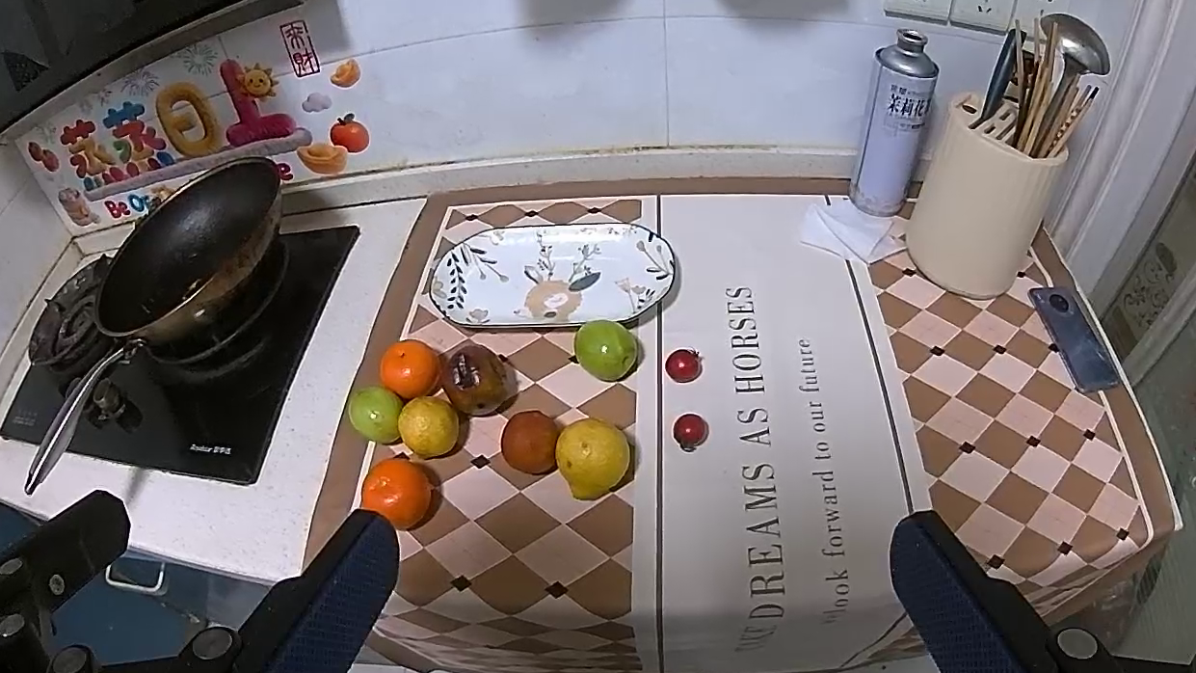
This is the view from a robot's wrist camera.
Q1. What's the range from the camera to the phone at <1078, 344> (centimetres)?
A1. 57.0

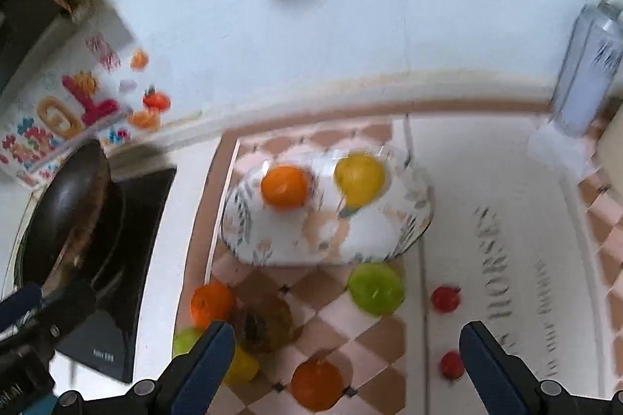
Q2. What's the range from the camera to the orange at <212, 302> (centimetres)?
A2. 33.0

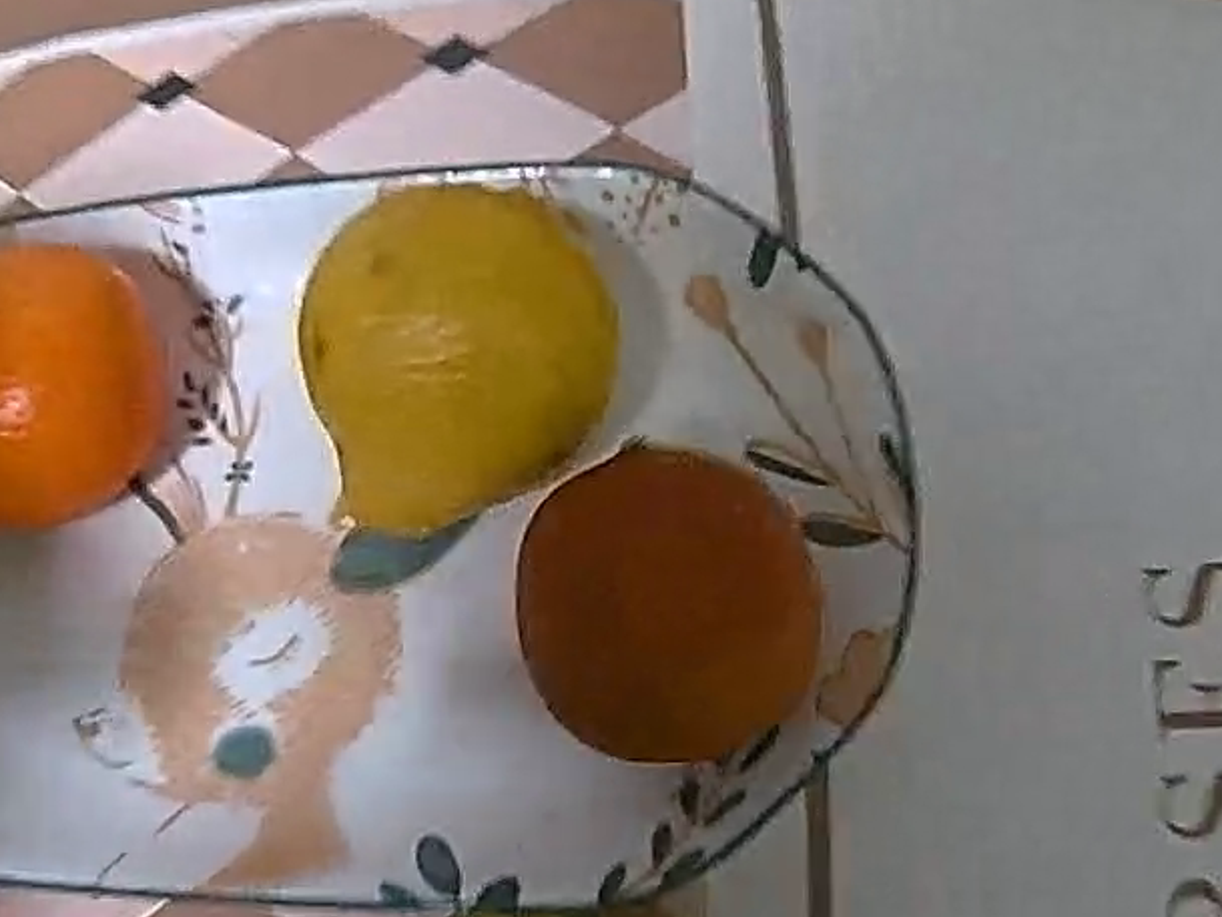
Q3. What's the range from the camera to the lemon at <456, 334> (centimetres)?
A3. 21.0

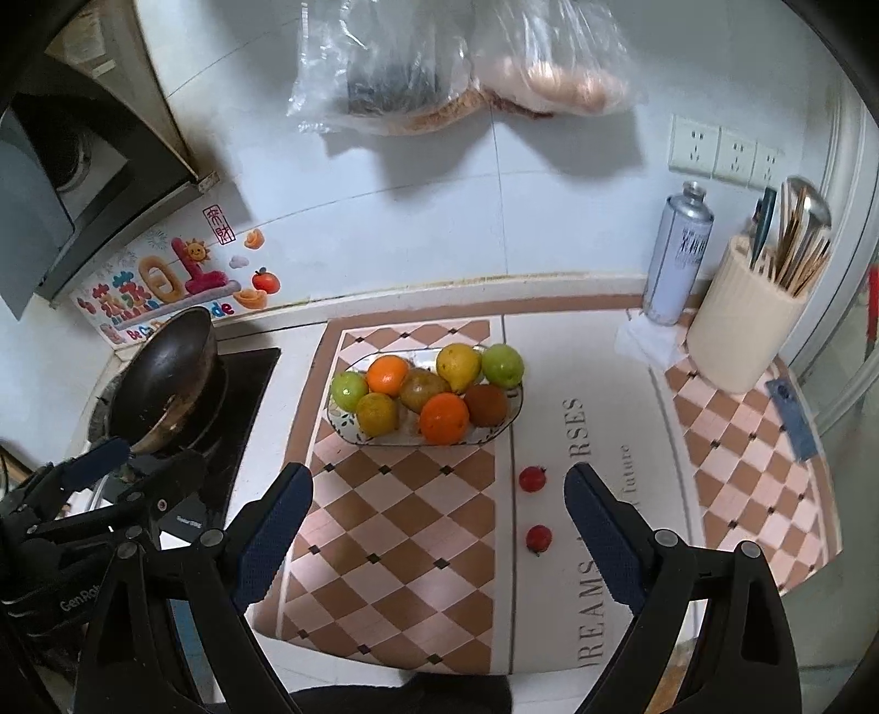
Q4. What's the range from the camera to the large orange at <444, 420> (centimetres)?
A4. 38.1

